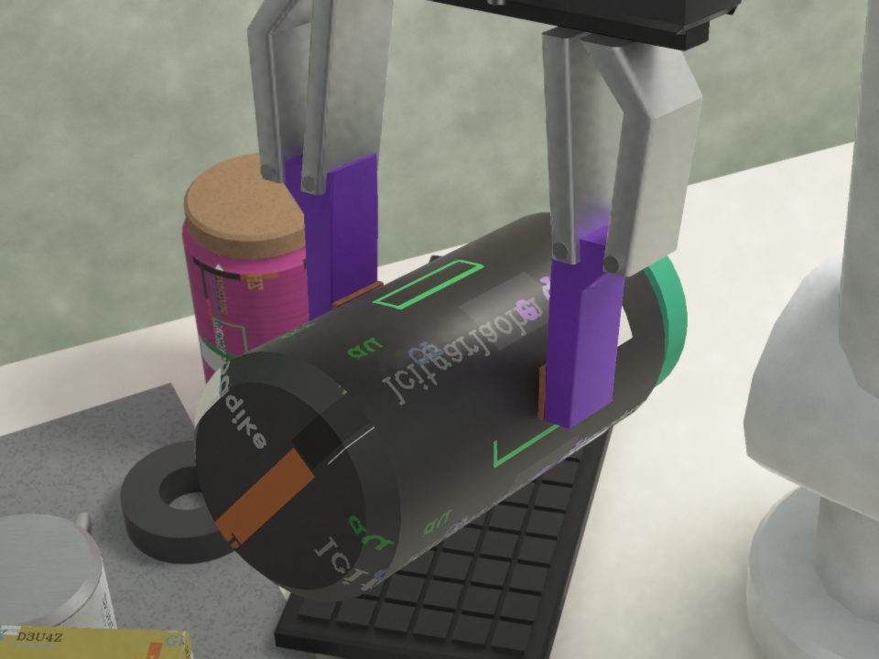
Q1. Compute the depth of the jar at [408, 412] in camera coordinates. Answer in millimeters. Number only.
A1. 494

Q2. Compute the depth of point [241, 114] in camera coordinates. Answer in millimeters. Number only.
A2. 1438

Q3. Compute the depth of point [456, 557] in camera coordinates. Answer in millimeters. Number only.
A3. 990

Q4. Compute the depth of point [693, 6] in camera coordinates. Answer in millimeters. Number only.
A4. 465

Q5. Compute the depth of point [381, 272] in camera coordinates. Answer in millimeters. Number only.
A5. 1198

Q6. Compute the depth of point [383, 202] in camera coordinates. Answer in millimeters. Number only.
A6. 1530

